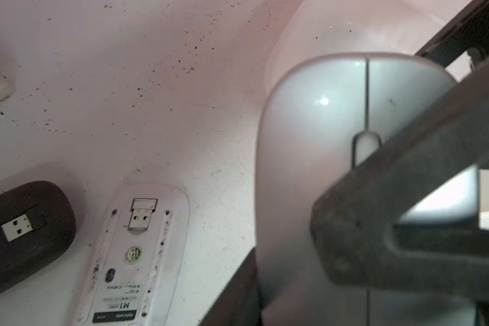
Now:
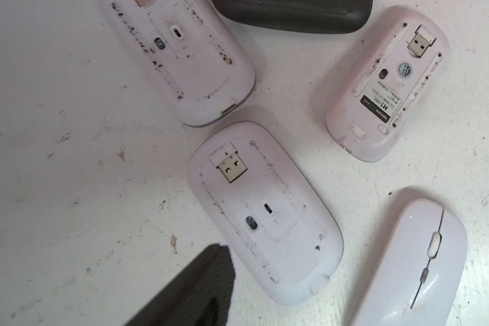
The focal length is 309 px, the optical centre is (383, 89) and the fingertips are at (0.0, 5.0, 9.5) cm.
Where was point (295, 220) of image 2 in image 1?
out of view
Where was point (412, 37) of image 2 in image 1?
[128, 216]
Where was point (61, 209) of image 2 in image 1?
out of view
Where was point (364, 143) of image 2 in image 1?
out of view
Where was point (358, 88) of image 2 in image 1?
[84, 311]
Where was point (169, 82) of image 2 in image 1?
out of view
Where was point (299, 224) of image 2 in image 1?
out of view
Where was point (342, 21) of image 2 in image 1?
[35, 258]
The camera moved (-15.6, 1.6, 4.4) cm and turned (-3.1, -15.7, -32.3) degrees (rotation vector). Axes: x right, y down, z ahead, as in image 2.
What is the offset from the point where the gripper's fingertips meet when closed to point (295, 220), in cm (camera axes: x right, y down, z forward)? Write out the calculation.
Match in image 1: out of view, so can't triangulate
Depth: about 19.3 cm
Right of the camera: about -5.5 cm
Down from the camera: about 7.7 cm
Offset = (right, down, depth) - fingertips = (-5.5, 7.7, 19.3) - (0.0, 5.0, 9.5) = (-5.5, 2.7, 9.8) cm
Between the fingers? no
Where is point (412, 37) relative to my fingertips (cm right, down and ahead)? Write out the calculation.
Match in image 1: (128, 216)
Lens distortion: small
Without the rotation = (128, 216) rotated by (3.1, 15.7, 32.3) degrees = (227, 71)
Shift in x = 227 - 412 = -185 px
Pixels from centre = 227 - 383 = -156 px
Depth = (focal length * move right - pixels from centre * move ahead) / shift = (309 * (-15.6) - (-156) * 4.4) / (-185) = (-4820.4 - (-686.4)) / (-185) = -4134 / (-185) = 22.3 cm
Right of the camera: about 2.1 cm
Down from the camera: about -3.5 cm
Offset = (right, down, depth) - fingertips = (2.1, -3.5, 22.3) - (0.0, 5.0, 9.5) = (2.1, -8.5, 12.8) cm
Between the fingers? no
